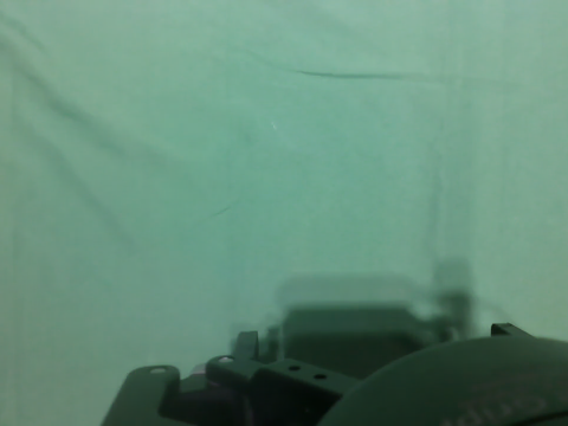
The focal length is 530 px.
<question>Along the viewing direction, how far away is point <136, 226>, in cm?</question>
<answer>42.5</answer>
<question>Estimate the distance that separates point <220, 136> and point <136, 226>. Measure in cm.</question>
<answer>9.8</answer>
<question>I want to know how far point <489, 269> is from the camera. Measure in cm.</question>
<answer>42.7</answer>
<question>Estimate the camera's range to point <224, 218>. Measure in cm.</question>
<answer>42.6</answer>
